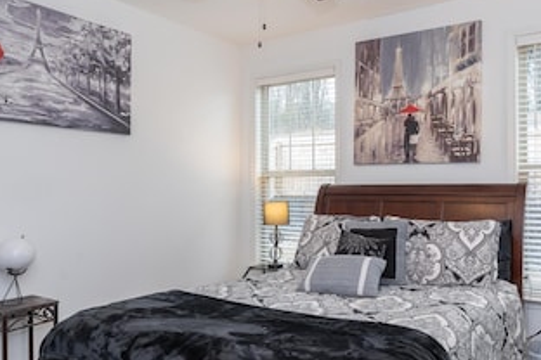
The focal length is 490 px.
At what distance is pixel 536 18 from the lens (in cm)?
336

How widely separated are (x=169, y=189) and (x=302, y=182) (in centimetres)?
123

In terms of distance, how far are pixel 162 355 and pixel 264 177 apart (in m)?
3.17

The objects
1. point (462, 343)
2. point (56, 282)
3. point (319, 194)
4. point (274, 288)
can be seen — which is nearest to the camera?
point (462, 343)

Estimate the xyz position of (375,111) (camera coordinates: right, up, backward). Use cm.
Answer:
(92, 59, -417)

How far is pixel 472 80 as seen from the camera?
3628mm

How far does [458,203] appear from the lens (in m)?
3.56

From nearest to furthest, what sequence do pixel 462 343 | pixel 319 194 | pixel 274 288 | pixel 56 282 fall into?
pixel 462 343 < pixel 274 288 < pixel 56 282 < pixel 319 194

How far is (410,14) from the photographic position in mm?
4010

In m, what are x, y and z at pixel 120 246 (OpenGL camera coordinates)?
(-1.16, -0.53, -4.12)

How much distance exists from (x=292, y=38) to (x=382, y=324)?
131 inches

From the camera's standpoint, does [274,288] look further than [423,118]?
No

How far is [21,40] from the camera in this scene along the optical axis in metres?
3.53

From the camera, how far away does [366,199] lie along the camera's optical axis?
405 centimetres

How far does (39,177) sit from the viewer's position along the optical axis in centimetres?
363

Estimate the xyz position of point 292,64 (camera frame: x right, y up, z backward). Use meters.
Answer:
(0.23, 1.12, -4.79)

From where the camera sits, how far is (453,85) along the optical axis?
12.2ft

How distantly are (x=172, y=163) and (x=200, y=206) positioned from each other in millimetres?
518

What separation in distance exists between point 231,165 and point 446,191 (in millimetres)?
2280

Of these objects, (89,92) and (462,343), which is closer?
(462,343)

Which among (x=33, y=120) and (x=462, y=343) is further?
(x=33, y=120)

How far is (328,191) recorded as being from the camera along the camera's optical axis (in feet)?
14.3

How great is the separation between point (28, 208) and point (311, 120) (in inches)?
95.7
